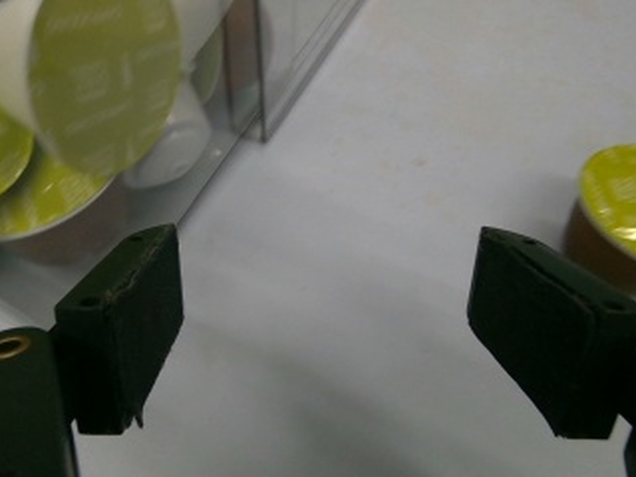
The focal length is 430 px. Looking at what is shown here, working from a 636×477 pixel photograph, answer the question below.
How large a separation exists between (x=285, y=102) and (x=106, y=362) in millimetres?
171

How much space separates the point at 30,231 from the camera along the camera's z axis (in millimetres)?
106

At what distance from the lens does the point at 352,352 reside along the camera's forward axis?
0.478 feet

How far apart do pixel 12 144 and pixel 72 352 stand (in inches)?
2.88

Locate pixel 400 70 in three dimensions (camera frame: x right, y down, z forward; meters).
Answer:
(0.043, -0.089, 0.233)

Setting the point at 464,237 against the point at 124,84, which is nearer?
the point at 124,84

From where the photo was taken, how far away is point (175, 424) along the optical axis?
0.13 meters

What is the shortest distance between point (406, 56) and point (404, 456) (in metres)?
0.20

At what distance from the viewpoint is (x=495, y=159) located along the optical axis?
20.0 cm

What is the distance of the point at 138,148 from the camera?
11.9cm

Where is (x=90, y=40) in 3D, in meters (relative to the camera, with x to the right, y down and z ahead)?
(-0.050, -0.044, 0.091)

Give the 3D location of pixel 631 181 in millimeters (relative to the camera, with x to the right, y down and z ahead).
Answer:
(99, -18, 143)

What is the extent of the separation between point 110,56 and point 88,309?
6.6cm

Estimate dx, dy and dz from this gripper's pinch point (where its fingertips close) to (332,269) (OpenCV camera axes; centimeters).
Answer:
(0.4, 0.5, 5.0)

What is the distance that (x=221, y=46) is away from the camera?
0.16 m

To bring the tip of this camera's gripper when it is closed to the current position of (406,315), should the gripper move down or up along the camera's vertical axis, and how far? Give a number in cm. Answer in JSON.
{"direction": "down", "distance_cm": 2.1}

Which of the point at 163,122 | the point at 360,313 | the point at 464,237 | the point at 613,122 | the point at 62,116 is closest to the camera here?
the point at 62,116

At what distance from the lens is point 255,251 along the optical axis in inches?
6.48

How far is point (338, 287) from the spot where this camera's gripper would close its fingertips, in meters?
0.05

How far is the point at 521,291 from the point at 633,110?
0.20 m

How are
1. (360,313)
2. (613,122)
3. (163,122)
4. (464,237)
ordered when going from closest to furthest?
(163,122)
(360,313)
(464,237)
(613,122)

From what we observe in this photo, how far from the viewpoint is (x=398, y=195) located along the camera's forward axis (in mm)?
184

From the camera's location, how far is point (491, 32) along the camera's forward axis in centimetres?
25.8

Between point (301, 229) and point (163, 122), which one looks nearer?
point (163, 122)

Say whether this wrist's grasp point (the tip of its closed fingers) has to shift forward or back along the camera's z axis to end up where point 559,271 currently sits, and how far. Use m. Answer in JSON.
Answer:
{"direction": "back", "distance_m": 0.034}

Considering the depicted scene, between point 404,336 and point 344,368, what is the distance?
0.02 metres

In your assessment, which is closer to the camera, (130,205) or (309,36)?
(130,205)
